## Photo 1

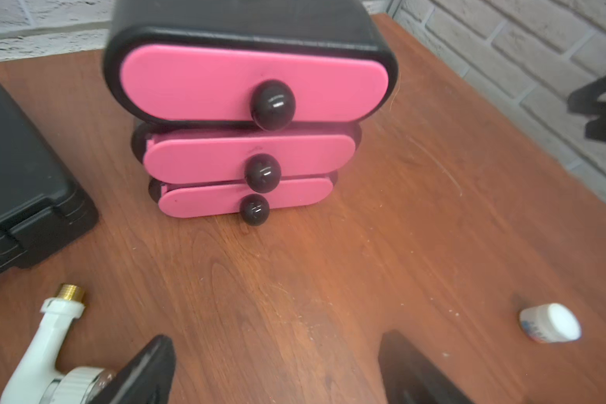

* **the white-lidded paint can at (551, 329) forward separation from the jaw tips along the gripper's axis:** 11.4 centimeters
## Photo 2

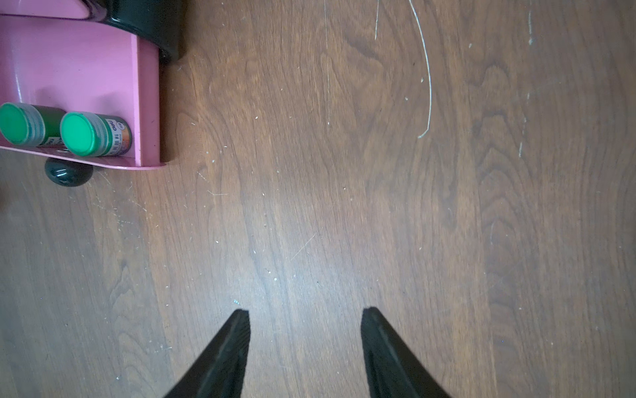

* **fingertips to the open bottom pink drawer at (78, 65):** 30.3 centimeters
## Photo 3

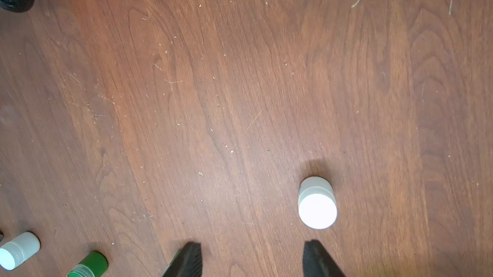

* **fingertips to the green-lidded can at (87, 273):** 32.1 centimeters
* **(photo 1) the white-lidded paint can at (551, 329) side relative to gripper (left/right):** Right
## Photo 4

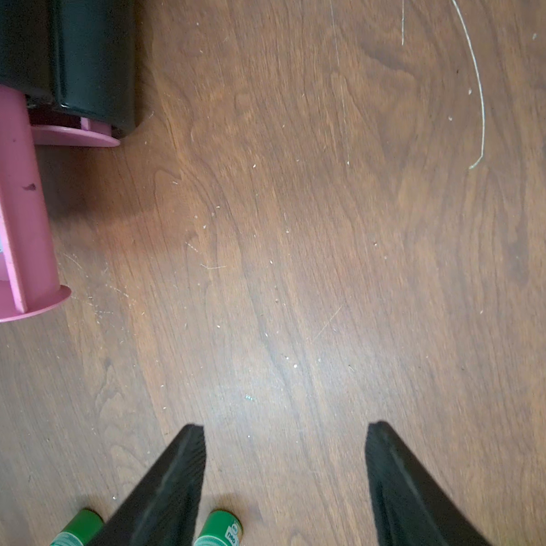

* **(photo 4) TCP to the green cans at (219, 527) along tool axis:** 7.0 centimeters
